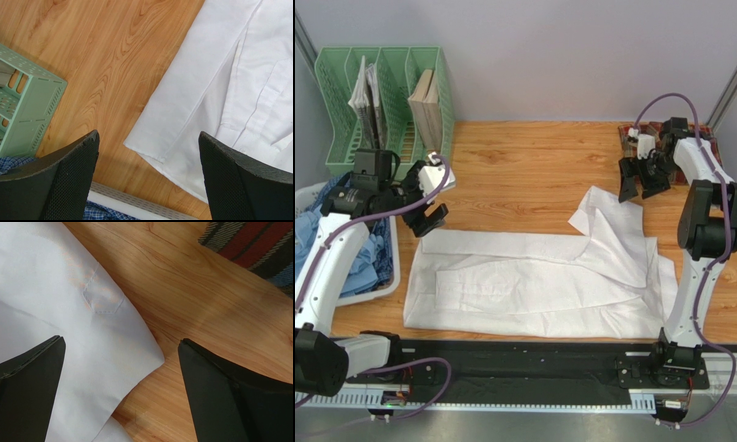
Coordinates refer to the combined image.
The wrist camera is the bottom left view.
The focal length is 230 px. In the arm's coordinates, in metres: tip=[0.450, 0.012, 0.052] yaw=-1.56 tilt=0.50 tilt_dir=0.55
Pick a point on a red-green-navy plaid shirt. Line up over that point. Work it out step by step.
Red-green-navy plaid shirt: at (288, 238)
Going straight down, the gripper lands at: (130, 322)
Gap right in the image ~ 0.080 m
Gap up in the image ~ 0.067 m
Image right, in the arm's axes = (cos(yaw), sin(yaw)) = (cos(-1.56), sin(-1.56)) = (0.011, -1.000)
Image up, in the arm's axes = (-sin(yaw), cos(yaw)) = (1.000, 0.011)
Move = gap right * image right + gap up * image up = 0.080 * (0.011, -1.000) + 0.067 * (1.000, 0.011) = (0.068, -0.079) m
New position = tip + move = (0.450, 0.012) + (0.068, -0.079) = (0.518, -0.067) m
Length of the move = sqrt(0.068**2 + (-0.079)**2) = 0.104 m
Lined up to begin with (within 0.02 m)? 0.104 >= 0.02, so no
